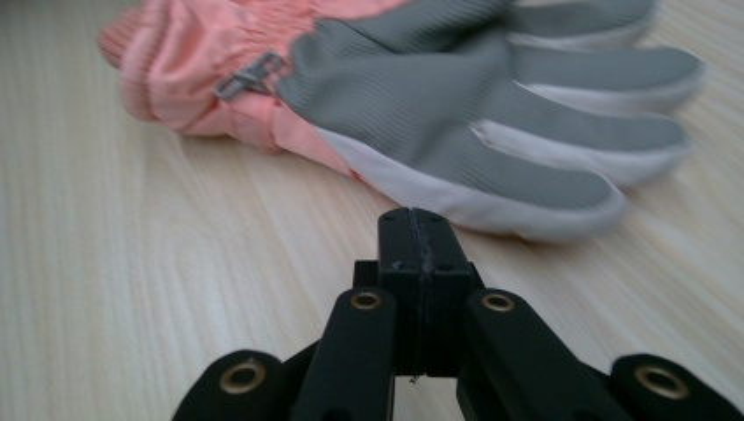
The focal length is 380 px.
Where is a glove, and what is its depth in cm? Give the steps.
Location: (497, 127)
Opposite edges: (160, 121), (671, 121)
Size in pixels = 671 - 160 = 511 px
True size ~ 19.6 cm
Depth = focal length * true size / size in pixels = 380 * 19.6 / 511 = 14.6 cm
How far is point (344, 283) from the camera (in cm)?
13.7
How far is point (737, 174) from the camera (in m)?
0.146
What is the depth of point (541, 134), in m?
0.133
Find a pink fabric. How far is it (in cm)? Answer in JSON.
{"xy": [176, 44], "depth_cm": 15.0}
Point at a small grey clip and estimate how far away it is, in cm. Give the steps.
Location: (246, 79)
Opposite edges: (224, 99), (283, 64)
Size in pixels = sqrt((283 - 224)**2 + (99 - 64)**2) = 69 px
True size ~ 2.7 cm
Depth = focal length * true size / size in pixels = 380 * 2.7 / 69 = 14.9 cm
